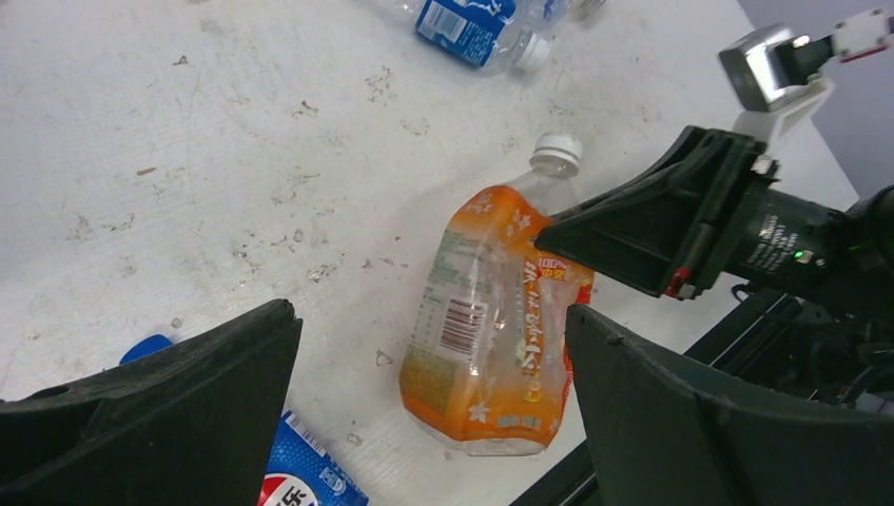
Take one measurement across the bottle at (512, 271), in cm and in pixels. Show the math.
Actual size ~ 19.9 cm
Opposite edges: (466, 452), (548, 134)
Apparent size = sqrt((548 - 466)**2 + (452 - 134)**2) = 328 px
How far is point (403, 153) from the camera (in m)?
0.385
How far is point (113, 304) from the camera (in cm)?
29.3
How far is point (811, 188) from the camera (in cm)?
55.5
